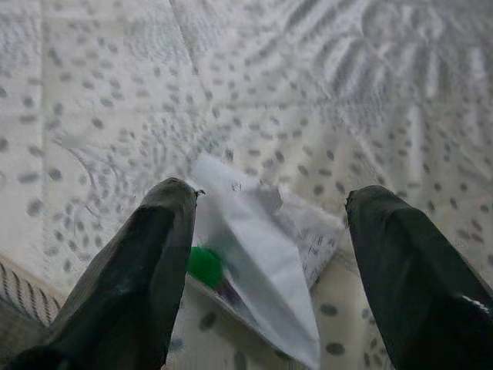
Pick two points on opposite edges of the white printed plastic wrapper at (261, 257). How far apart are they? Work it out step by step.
True span ≈ 5.9 cm
Edge pixels: (230, 313), (296, 196)
Apparent span = √((296 − 230)² + (313 − 196)²) = 134 px
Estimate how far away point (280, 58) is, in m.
0.266
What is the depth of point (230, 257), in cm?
11.9
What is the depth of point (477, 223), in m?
0.205
